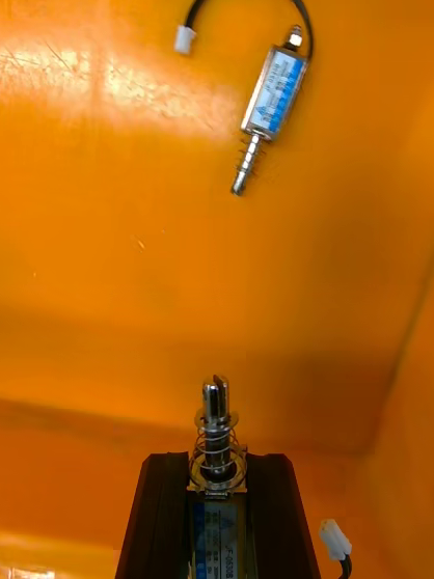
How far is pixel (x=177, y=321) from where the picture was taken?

around 0.192 m

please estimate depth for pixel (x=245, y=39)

around 0.151 m

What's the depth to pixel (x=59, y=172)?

around 0.171 m

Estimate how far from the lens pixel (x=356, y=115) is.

around 0.158 m

